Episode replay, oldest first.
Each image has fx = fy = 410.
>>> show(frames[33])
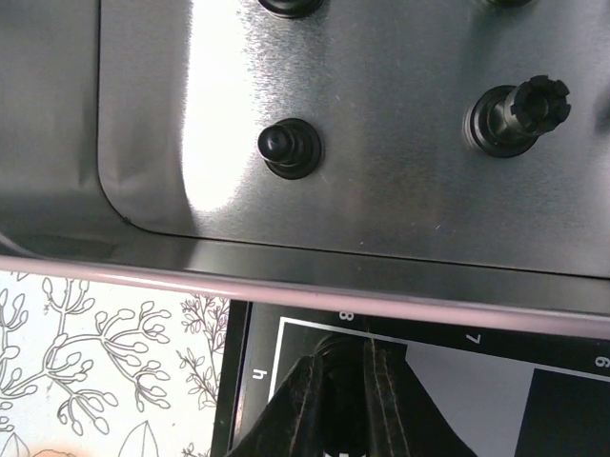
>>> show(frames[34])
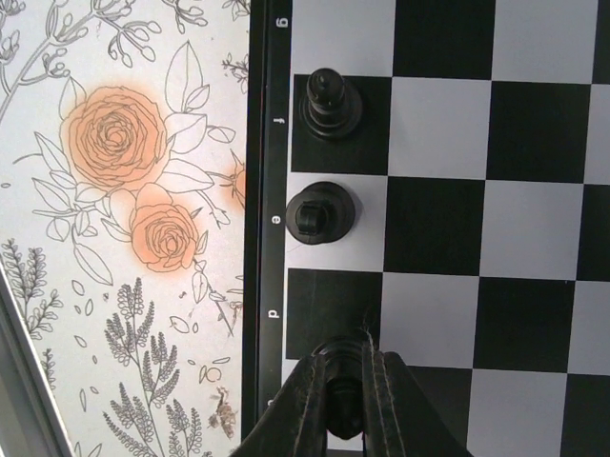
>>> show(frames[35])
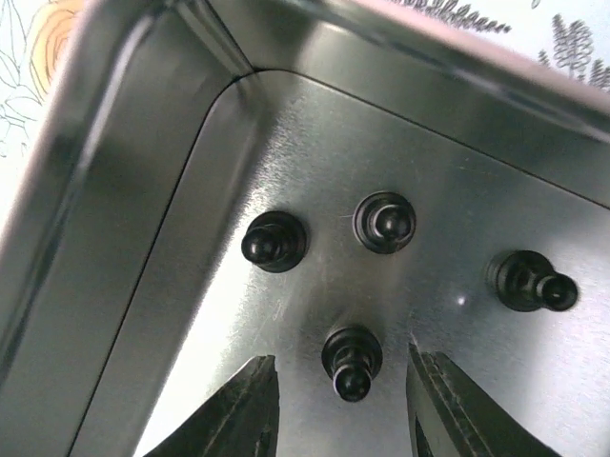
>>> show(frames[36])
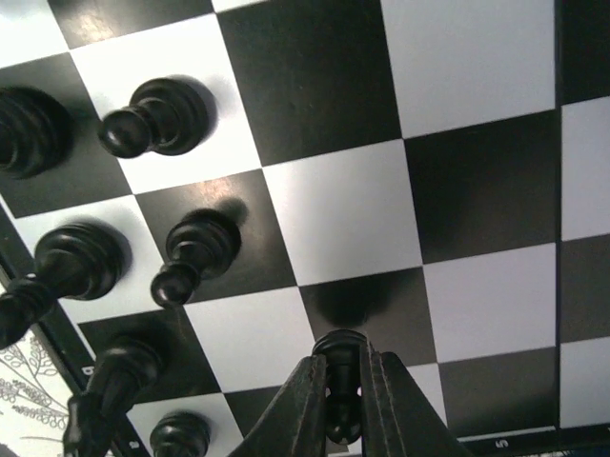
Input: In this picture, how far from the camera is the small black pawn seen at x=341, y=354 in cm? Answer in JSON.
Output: {"answer_cm": 9.8}
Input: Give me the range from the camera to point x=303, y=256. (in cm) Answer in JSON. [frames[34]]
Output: {"answer_cm": 13.7}
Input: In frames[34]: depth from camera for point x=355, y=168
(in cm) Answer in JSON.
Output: {"answer_cm": 13.3}
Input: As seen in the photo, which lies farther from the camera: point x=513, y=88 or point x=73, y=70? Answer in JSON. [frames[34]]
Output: {"answer": "point x=73, y=70"}
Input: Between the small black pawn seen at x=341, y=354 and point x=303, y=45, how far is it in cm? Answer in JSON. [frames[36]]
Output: {"answer_cm": 7.0}
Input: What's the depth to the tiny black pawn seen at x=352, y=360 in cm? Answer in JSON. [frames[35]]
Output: {"answer_cm": 10.0}
